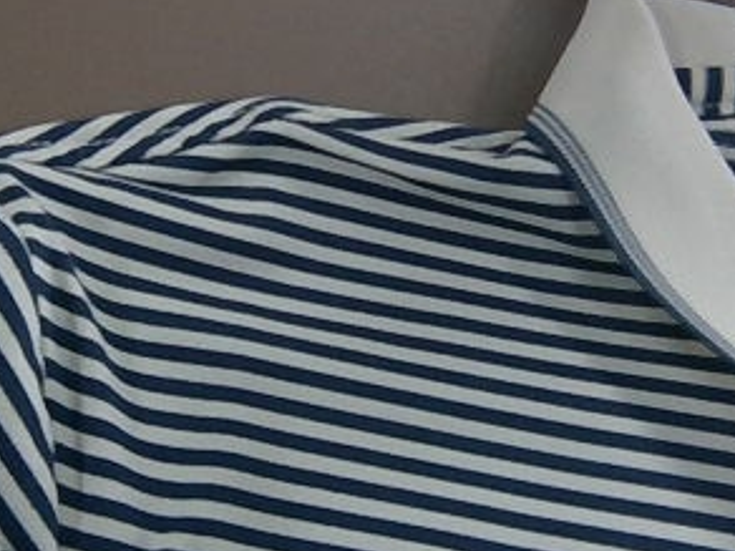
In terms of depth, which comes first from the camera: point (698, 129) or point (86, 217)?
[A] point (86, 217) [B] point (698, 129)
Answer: A
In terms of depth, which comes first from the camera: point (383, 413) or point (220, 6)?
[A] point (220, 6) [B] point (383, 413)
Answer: B
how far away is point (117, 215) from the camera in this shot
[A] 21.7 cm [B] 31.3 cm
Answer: A
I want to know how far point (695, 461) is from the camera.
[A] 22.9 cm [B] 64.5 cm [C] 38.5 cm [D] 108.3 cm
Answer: A
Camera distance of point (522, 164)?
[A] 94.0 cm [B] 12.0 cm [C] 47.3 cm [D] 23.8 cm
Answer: D
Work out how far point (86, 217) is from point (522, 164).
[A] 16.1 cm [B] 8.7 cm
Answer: B
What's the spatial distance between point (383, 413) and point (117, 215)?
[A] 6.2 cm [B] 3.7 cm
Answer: A
